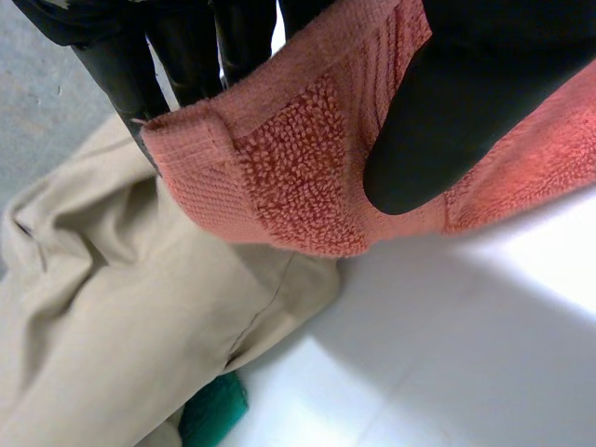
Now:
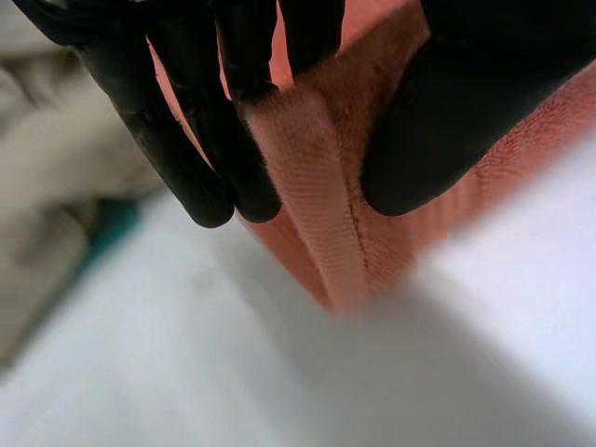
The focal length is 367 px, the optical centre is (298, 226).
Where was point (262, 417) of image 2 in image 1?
out of view
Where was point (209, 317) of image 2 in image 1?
out of view
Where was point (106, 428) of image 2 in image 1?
out of view
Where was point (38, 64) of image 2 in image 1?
[108, 218]
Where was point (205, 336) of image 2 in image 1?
out of view
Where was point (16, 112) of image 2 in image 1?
[86, 284]
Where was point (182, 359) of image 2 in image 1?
out of view
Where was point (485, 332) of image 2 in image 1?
out of view
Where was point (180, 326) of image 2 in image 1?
out of view
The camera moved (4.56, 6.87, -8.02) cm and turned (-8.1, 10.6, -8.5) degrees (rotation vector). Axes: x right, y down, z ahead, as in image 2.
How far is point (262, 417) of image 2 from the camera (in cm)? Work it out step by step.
In image 1: out of view, so can't triangulate
Depth ≈ 19.1 cm
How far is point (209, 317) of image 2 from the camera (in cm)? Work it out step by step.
In image 1: out of view, so can't triangulate
Depth ≈ 22.8 cm
